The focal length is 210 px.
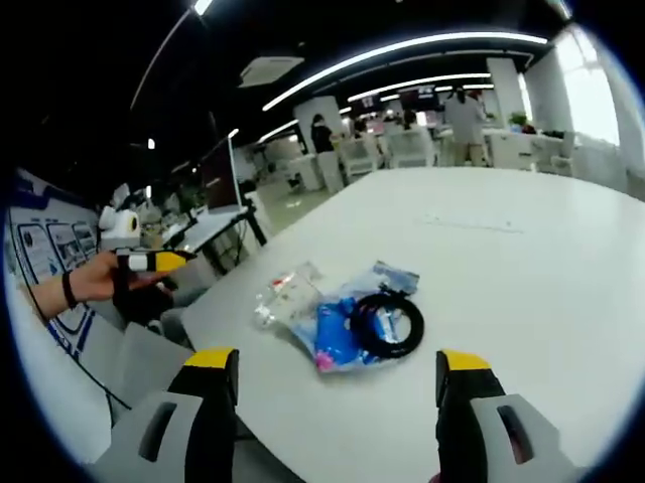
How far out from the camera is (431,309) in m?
0.300

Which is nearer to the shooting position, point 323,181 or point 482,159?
point 482,159

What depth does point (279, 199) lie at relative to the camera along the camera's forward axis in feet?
14.395

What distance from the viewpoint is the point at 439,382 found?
0.079 m

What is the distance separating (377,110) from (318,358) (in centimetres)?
368.8

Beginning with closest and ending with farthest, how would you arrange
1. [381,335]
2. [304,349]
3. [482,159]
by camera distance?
[381,335] < [304,349] < [482,159]

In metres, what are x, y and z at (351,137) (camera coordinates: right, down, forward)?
(0.278, -1.709, 2.858)

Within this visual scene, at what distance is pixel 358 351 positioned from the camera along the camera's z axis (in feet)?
0.843

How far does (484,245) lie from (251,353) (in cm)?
50.5

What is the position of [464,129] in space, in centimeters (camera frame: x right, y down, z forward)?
(163.0, -152.5, 196.4)

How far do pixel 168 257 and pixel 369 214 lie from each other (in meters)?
0.562

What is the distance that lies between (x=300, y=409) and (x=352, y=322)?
143 millimetres

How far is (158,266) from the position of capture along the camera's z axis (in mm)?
236

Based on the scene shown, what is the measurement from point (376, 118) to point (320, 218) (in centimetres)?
316.2

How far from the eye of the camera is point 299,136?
4510 mm

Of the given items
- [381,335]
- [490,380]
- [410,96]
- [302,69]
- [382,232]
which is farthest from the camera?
[302,69]

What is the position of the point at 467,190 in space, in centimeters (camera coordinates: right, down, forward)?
(46.6, -21.3, 61.6)

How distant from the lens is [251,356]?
1.058 ft

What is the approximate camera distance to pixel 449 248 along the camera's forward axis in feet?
1.326

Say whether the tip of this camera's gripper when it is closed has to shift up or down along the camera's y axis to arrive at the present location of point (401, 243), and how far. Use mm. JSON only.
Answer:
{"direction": "up", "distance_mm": 76}

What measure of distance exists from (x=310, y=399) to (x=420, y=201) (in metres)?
0.624

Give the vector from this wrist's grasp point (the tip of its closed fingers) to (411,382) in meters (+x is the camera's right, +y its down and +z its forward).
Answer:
(0.086, 0.105, 0.087)

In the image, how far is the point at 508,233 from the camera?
36.8 cm

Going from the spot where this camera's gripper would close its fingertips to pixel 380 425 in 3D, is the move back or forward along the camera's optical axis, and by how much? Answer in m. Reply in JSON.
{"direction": "forward", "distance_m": 0.053}

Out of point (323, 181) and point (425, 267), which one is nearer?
point (425, 267)

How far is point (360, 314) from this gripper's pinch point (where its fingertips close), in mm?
175
